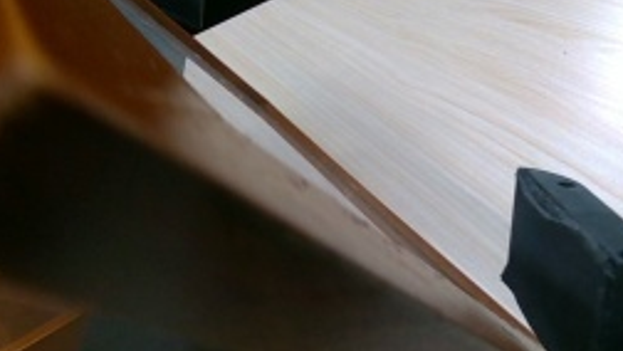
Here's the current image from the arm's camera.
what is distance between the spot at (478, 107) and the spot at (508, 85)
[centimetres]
3.2 centimetres
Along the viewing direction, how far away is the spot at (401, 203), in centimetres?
33.2 centimetres
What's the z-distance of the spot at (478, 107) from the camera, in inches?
15.0 inches
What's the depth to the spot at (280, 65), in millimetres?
505 millimetres
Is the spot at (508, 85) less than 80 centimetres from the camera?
yes
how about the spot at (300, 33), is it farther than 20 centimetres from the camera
yes
